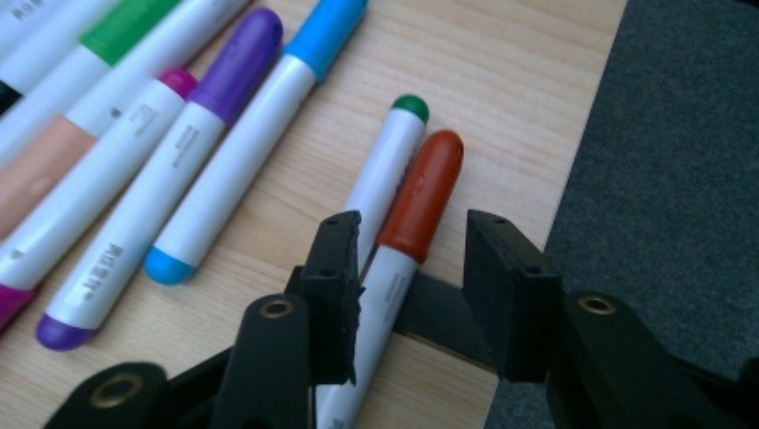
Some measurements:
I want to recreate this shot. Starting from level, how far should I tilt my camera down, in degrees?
76°
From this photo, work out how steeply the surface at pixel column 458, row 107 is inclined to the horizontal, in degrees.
0°
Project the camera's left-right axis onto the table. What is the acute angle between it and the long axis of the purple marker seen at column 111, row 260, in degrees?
63°
